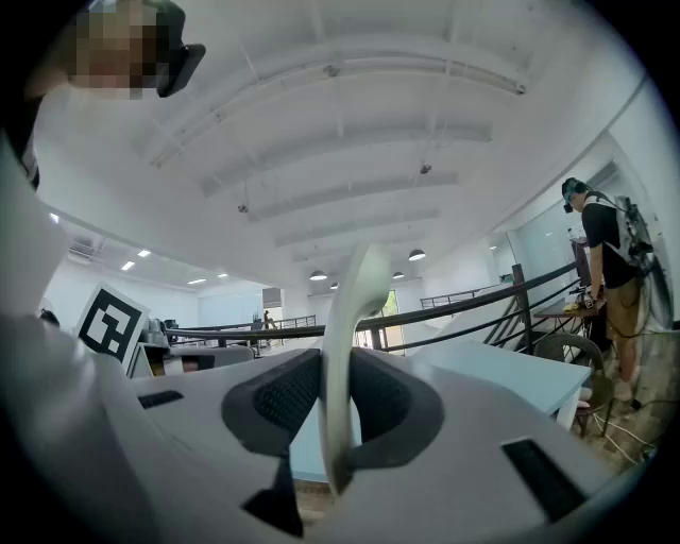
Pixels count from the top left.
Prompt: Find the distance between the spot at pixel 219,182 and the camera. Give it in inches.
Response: 98.9 in

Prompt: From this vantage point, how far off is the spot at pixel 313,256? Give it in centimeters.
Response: 610.3 cm

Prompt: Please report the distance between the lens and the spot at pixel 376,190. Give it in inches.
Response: 139.8 in

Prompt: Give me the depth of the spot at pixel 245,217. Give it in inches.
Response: 152.1 in

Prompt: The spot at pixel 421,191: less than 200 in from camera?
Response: yes

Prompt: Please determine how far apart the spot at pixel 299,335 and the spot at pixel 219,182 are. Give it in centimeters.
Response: 333.2 cm

